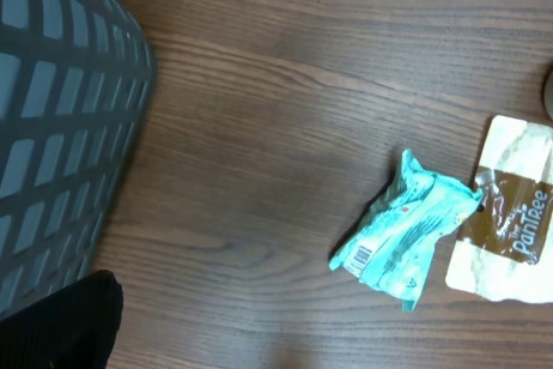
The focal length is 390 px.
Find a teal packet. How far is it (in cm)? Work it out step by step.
Location: (426, 204)
Endpoints: (370, 287), (441, 174)
Span in the image = √((441 − 370)² + (287 − 174)²) = 133 px
Physical span ≈ 11.2 cm
Depth = focal length × physical span / span in the image = 390 × 11.2 / 133 = 32.8 cm
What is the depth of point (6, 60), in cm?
13.9
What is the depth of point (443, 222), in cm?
31.1
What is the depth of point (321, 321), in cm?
35.3
